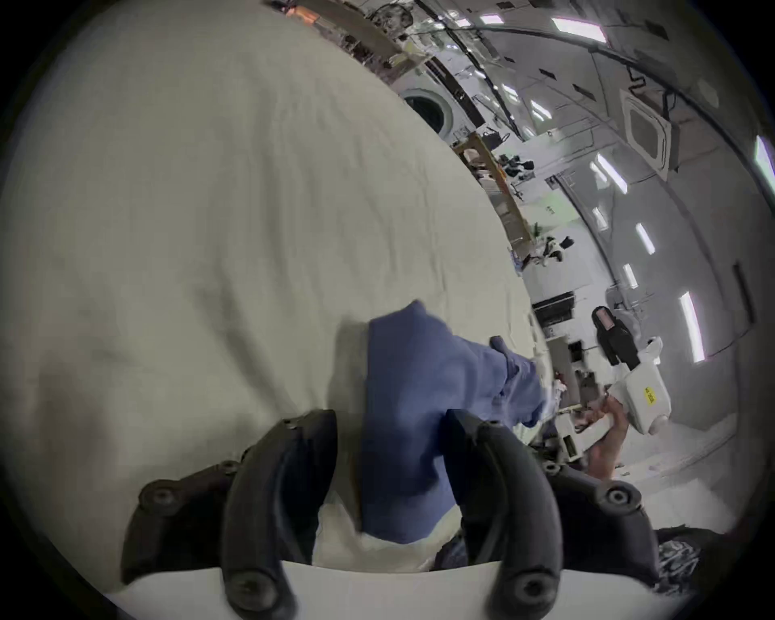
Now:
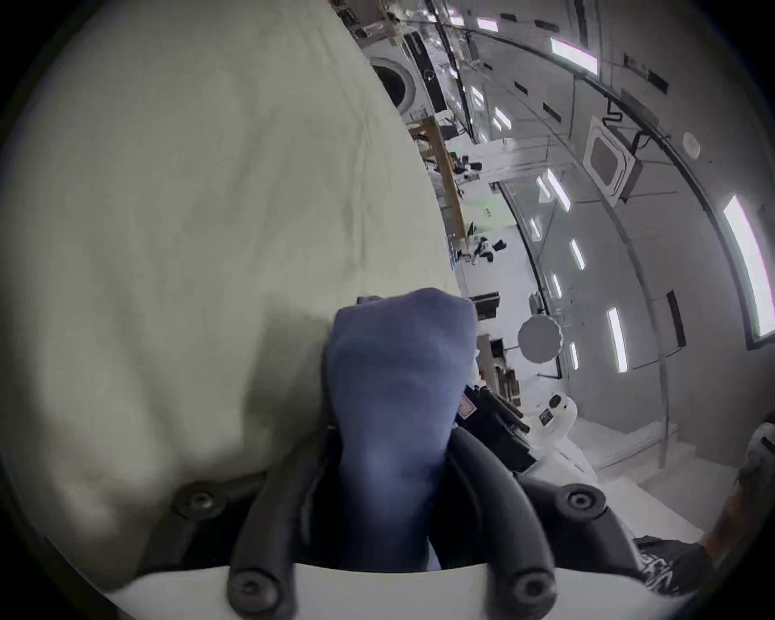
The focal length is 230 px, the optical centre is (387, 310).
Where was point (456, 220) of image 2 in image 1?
[519, 225]
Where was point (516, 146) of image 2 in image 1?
[561, 135]
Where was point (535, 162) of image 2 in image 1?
[584, 148]
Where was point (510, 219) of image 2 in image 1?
[573, 212]
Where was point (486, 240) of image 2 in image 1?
[552, 239]
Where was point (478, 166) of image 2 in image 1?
[531, 164]
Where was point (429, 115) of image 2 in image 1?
[471, 131]
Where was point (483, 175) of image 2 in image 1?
[538, 172]
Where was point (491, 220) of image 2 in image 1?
[554, 218]
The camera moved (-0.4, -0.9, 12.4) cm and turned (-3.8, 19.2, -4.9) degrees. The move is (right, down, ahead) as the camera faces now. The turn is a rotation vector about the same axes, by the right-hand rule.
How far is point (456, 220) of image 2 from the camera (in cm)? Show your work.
Same point in image 1: (519, 225)
Lens distortion: too large to triangulate
Estimated depth: about 222.6 cm
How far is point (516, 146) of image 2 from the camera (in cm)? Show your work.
Same point in image 1: (561, 135)
Lens distortion: too large to triangulate
Estimated depth: about 504.9 cm
